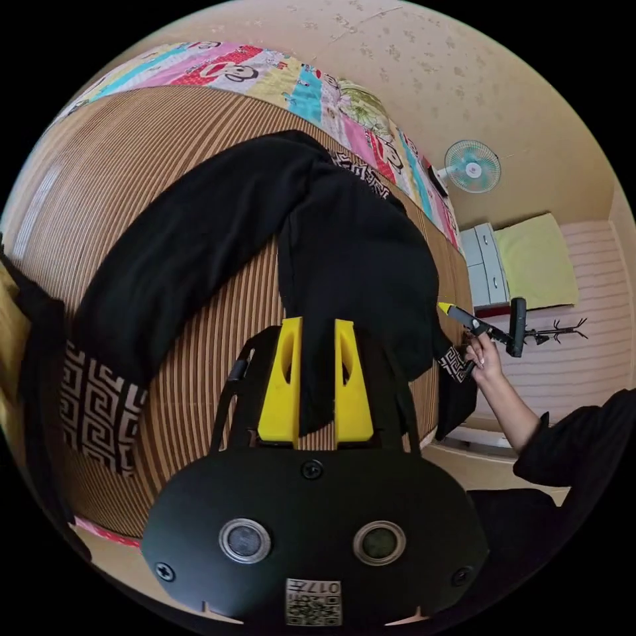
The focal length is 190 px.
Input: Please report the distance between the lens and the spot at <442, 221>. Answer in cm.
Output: 90.1
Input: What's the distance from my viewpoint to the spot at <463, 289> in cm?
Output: 95.1
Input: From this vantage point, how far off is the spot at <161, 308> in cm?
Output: 17.0
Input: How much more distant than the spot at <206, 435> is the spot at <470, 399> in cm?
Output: 50.1
